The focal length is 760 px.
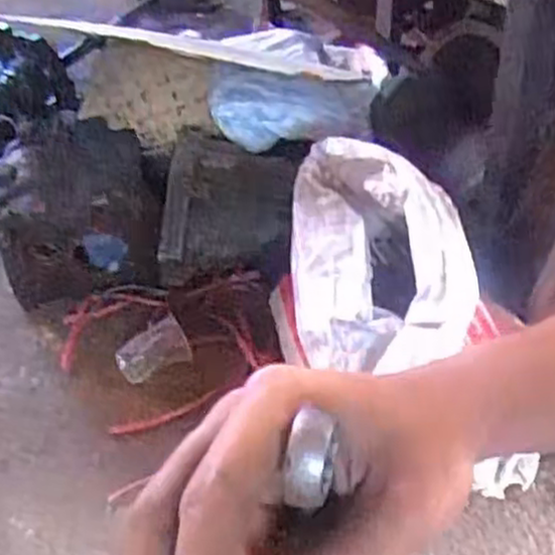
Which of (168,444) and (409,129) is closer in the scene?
(168,444)

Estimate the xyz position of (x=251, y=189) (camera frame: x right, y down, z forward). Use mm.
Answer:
(-36, -121, 1045)

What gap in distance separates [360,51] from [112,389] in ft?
2.635

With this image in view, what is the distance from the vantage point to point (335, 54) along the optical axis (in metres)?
1.418

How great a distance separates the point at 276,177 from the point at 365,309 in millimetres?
326

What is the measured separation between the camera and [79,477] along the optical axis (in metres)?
0.888

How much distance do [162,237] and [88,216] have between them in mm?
106

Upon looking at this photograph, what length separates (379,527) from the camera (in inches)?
8.82

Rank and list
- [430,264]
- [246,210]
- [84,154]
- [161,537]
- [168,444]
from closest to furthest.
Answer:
[161,537], [430,264], [168,444], [246,210], [84,154]

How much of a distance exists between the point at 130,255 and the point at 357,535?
35.21 inches

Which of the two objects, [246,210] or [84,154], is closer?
[246,210]

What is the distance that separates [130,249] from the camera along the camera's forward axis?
1.075 metres

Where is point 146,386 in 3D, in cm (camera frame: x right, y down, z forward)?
(-16.6, 13.8, 97.2)

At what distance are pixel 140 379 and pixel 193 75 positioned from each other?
476mm

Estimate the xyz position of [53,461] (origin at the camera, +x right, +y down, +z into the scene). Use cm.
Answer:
(-26.3, 21.7, 90.1)

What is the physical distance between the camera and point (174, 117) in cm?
119.6

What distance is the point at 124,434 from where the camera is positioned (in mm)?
938

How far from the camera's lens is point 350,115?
49.36 inches

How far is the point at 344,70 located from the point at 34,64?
0.583 metres

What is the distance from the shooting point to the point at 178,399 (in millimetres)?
984

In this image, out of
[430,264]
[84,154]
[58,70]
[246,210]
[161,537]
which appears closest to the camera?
[161,537]

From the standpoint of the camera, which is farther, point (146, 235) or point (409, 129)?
point (409, 129)

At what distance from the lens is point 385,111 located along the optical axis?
4.148 feet
